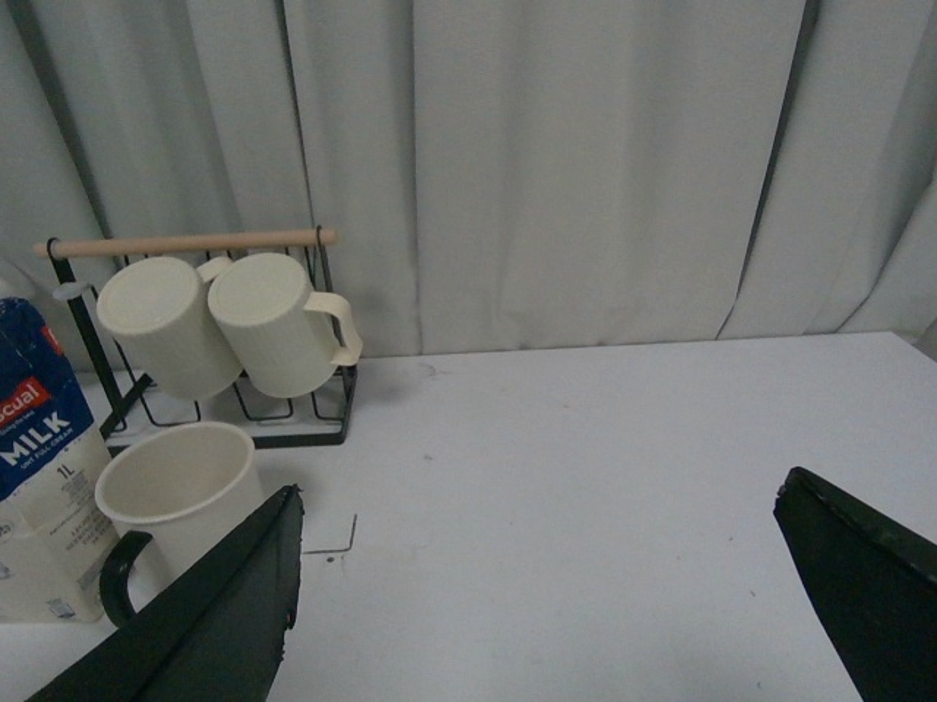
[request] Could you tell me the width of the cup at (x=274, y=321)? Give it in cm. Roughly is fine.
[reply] 9 cm or so.
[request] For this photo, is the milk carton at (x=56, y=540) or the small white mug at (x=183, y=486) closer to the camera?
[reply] I'd say the milk carton.
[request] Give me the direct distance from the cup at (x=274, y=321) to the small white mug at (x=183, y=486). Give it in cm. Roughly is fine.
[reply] Around 14 cm.
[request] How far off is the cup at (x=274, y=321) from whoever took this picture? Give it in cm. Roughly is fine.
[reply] I'd say 42 cm.
